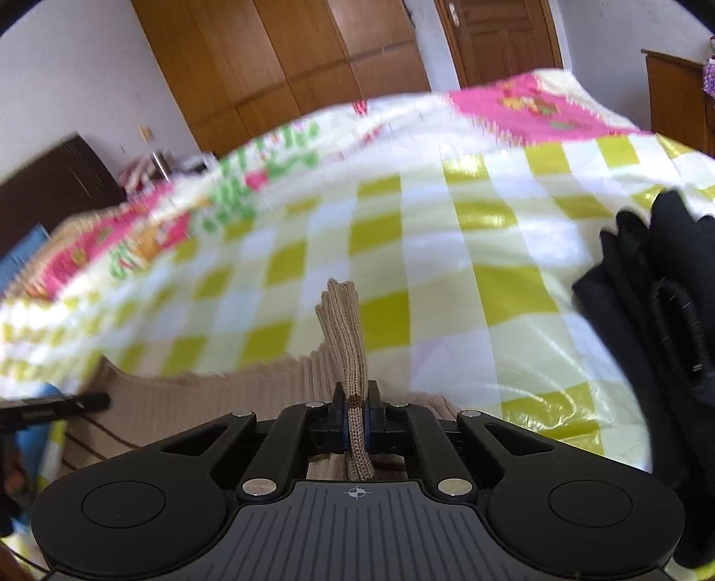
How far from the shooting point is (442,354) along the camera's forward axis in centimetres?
21.9

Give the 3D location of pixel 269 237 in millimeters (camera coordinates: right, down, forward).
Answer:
(-120, -95, 428)

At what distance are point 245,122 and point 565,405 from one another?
2.384 m

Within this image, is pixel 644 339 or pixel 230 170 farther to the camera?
pixel 230 170

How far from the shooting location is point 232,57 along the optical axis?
158.0 centimetres

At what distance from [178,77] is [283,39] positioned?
0.819 metres

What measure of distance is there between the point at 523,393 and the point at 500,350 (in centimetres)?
3.6

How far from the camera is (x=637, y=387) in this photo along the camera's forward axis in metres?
0.140

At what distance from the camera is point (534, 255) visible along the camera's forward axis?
25.0cm

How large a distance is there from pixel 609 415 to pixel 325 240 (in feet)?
1.033

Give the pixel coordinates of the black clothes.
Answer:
(648,286)

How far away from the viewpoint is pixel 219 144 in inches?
80.64

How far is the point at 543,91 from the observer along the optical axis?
0.646 metres

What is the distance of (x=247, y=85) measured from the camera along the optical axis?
173.2 cm

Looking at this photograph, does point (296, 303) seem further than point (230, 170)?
No

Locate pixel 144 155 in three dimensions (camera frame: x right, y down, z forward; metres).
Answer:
(-1.319, -0.940, 1.568)

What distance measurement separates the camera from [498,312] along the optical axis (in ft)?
0.722

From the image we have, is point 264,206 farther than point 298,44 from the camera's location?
No
